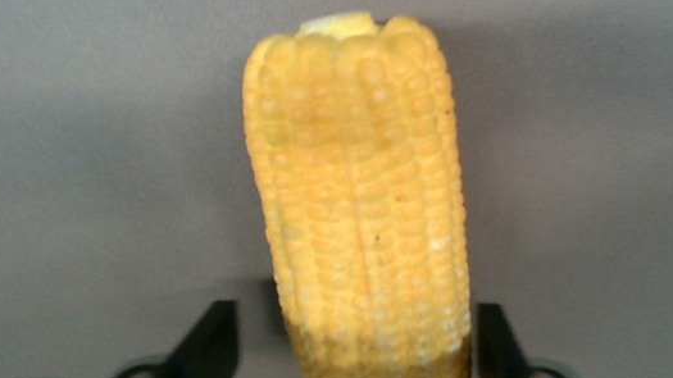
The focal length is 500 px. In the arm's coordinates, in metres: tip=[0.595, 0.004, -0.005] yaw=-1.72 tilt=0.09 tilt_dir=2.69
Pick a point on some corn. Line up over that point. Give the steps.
Corn: pixel (349, 104)
Spot straight below the gripper: (361, 322)
Error right in the image: about 0.003 m
Error up in the image: about 0.079 m
Image right, in the arm's axes = (cos(yaw), sin(yaw)) = (cos(-1.72), sin(-1.72)) = (-0.149, -0.989)
Image up, in the arm's axes = (-sin(yaw), cos(yaw)) = (0.989, -0.149)
Move = error right * image right + error up * image up = 0.003 * (-0.149, -0.989) + 0.079 * (0.989, -0.149) = (0.078, -0.015) m
New position = tip + move = (0.595, 0.004) + (0.078, -0.015) = (0.673, -0.011) m
Length of the move = sqrt(0.078^2 + (-0.015)^2) = 0.079 m
Lined up already (within 0.02 m)? 0.079 >= 0.02, so no
